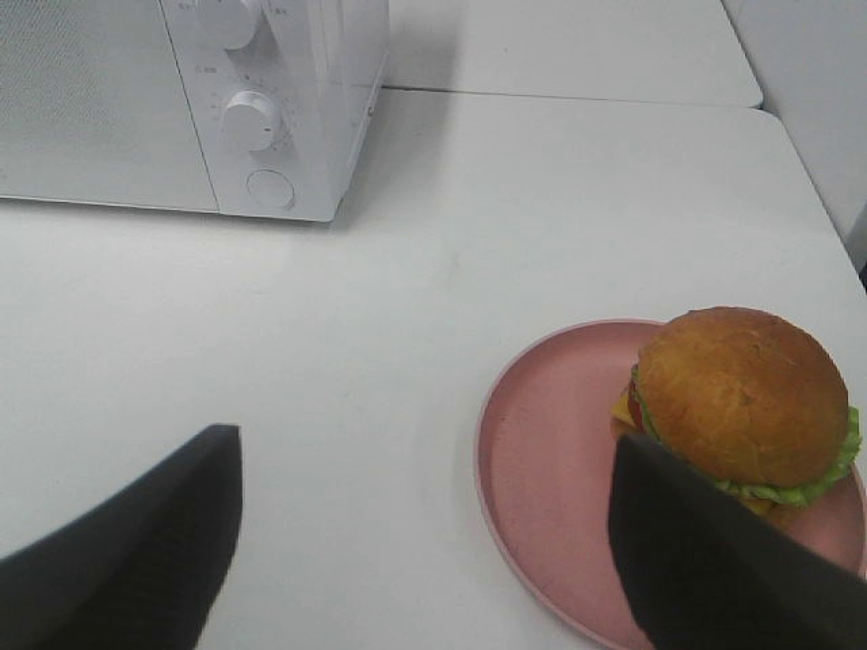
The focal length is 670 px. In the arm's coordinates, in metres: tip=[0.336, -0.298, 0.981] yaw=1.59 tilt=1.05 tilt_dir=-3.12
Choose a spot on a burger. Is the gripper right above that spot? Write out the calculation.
Burger: pixel (743, 398)
Where the gripper would land: below the image
Gap right in the image ≈ 0.137 m
Gap up in the image ≈ 0.097 m
Image right, in the arm's axes = (cos(yaw), sin(yaw)) = (cos(1.59), sin(1.59)) = (-0.019, 1.000)
Image up, in the arm's axes = (-sin(yaw), cos(yaw)) = (-1.000, -0.019)
Move = gap right × image right + gap up × image up = 0.137 × (-0.019, 1.000) + 0.097 × (-1.000, -0.019) = (-0.100, 0.135) m
Goal = tip + move = (0.336, -0.298) + (-0.100, 0.135) = (0.236, -0.163) m
Length of the move = √((-0.100)² + 0.135²) = 0.168 m
Lined up (within 0.02 m)? 0.168 ≥ 0.02, so no
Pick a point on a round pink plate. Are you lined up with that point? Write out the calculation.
Round pink plate: pixel (541, 461)
Where the gripper would land: below the image
Gap right in the image ≈ 0.065 m
Gap up in the image ≈ 0.115 m
Image right, in the arm's axes = (cos(yaw), sin(yaw)) = (cos(1.59), sin(1.59)) = (-0.019, 1.000)
Image up, in the arm's axes = (-sin(yaw), cos(yaw)) = (-1.000, -0.019)
Move = gap right × image right + gap up × image up = 0.065 × (-0.019, 1.000) + 0.115 × (-1.000, -0.019) = (-0.116, 0.063) m
Goal = tip + move = (0.336, -0.298) + (-0.116, 0.063) = (0.220, -0.235) m
Length of the move = √((-0.116)² + 0.063²) = 0.132 m
Lined up (within 0.02 m)? 0.132 ≥ 0.02, so no
